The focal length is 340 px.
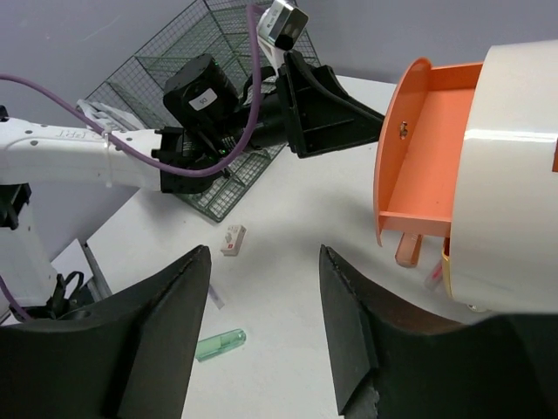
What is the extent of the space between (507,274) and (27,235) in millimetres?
568

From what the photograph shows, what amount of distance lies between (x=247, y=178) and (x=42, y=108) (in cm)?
47.9

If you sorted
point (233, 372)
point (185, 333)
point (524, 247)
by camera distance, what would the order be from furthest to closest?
point (233, 372) > point (524, 247) > point (185, 333)

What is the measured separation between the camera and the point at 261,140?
1.261 feet

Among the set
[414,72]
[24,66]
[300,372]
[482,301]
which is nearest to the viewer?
[482,301]

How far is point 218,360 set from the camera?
0.507m

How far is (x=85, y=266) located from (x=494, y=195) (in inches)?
33.05

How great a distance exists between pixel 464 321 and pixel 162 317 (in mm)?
404

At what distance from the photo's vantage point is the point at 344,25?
0.694 meters

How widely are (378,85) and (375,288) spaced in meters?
0.713

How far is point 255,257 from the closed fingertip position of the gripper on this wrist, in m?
0.447

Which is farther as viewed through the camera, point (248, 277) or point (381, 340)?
point (248, 277)

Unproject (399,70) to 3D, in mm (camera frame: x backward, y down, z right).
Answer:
(-681, -290, 242)

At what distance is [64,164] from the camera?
38.3 centimetres

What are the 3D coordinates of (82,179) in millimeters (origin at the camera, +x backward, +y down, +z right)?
(-398, -41, -231)

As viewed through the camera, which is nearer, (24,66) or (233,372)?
(233,372)

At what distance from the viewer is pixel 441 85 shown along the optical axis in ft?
1.197

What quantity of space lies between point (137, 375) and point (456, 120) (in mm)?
362

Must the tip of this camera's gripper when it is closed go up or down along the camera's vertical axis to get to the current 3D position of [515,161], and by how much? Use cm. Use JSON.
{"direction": "up", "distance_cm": 5.1}

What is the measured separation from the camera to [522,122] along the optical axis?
225 millimetres

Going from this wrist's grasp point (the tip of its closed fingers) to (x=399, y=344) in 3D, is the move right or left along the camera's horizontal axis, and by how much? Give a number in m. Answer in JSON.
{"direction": "right", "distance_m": 0.025}

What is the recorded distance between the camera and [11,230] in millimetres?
442

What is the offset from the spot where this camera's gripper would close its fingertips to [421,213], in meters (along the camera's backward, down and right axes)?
(-0.146, -0.018, 0.130)

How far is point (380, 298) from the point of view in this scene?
0.090m

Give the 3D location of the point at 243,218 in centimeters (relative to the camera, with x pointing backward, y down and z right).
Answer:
(-66.4, 0.8, -6.9)

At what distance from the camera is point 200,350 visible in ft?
1.707

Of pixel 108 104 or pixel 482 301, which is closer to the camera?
pixel 482 301
